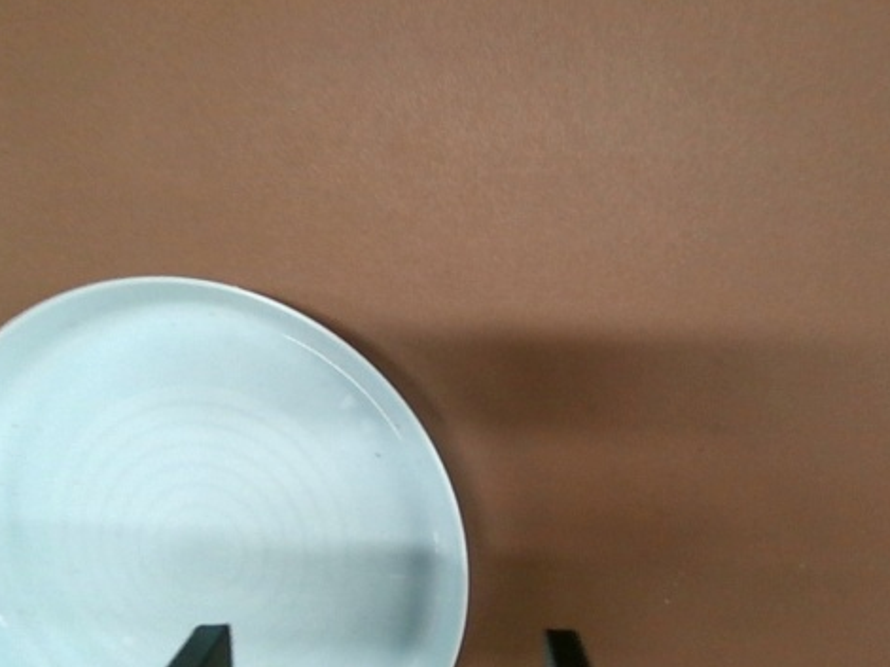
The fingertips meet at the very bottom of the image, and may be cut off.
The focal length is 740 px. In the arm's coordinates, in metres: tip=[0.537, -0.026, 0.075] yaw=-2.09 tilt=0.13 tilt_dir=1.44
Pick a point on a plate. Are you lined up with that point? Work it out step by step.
Plate: pixel (163, 455)
Where the gripper would land: (429, 549)
Gap right in the image ≈ -0.088 m
Gap up in the image ≈ 0.028 m
Image right, in the arm's axes = (cos(yaw), sin(yaw)) = (cos(-2.09), sin(-2.09)) = (-0.496, -0.868)
Image up, in the arm's axes = (-sin(yaw), cos(yaw)) = (0.868, -0.496)
Move = gap right × image right + gap up × image up = -0.088 × (-0.496, -0.868) + 0.028 × (0.868, -0.496) = (0.068, 0.062) m
New position = tip + move = (0.537, -0.026) + (0.068, 0.062) = (0.605, 0.036) m
Distance to move = √(0.068² + 0.062²) = 0.092 m
Lined up (within 0.02 m)? 0.092 ≥ 0.02, so no
